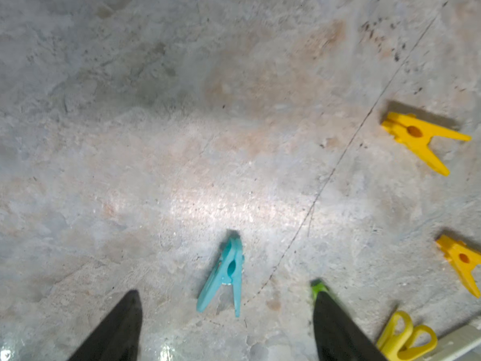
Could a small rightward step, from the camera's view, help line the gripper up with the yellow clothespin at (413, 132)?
yes
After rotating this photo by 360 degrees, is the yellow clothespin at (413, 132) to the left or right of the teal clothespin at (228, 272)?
right
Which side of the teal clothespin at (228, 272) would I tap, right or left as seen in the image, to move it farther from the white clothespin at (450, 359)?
right
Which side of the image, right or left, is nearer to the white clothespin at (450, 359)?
right
